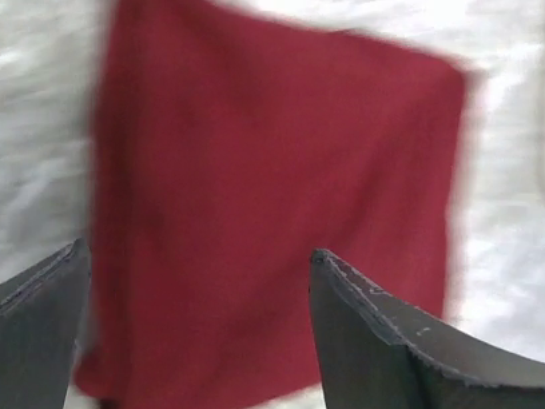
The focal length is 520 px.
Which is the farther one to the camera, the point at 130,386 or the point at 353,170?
the point at 353,170

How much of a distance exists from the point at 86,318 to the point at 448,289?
27.2 centimetres

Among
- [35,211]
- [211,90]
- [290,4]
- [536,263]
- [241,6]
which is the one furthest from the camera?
[536,263]

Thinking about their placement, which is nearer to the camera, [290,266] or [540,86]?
[290,266]

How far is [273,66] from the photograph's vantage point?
11.09 inches

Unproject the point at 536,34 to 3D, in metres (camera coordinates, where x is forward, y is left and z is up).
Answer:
(0.500, -0.240, 0.156)

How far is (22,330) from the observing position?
9.6 cm

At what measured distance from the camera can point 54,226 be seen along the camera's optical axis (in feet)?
0.720

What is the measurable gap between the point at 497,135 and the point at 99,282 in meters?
0.372

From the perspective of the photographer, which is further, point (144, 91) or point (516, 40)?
point (516, 40)

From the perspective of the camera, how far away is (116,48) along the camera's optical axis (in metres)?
0.221

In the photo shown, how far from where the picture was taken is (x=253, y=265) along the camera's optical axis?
28.1 centimetres

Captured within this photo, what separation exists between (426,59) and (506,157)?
0.546 ft

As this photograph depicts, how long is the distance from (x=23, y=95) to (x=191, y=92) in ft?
0.253

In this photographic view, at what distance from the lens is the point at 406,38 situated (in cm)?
37.4

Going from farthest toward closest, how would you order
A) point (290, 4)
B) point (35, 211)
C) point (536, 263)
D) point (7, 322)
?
1. point (536, 263)
2. point (290, 4)
3. point (35, 211)
4. point (7, 322)

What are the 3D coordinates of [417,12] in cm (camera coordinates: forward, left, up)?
(38.0, -10.2, 13.6)

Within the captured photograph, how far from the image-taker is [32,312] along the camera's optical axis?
0.333 ft

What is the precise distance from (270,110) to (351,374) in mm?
198

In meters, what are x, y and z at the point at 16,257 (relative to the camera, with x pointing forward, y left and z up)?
(0.210, 0.107, -0.022)

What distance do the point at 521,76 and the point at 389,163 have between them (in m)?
0.215

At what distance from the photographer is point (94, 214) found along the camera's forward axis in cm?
22.6

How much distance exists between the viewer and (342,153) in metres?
0.324
